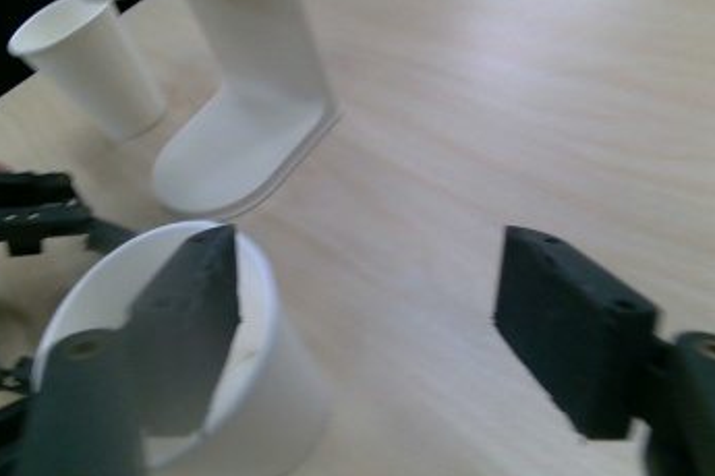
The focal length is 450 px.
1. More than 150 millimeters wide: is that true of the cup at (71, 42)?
No
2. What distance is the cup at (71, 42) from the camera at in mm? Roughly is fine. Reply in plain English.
Somewhere near 292 millimeters.
